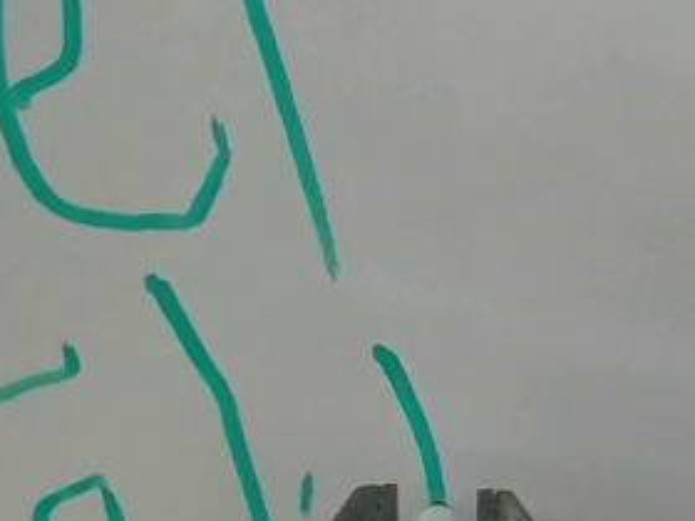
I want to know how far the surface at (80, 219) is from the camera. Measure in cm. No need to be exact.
16

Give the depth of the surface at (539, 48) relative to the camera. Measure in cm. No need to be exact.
15

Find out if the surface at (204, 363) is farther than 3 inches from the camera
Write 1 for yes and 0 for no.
1

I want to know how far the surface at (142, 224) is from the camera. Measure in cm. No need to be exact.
16

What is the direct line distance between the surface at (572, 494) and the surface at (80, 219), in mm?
88

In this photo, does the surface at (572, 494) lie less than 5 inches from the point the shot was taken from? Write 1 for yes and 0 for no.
0

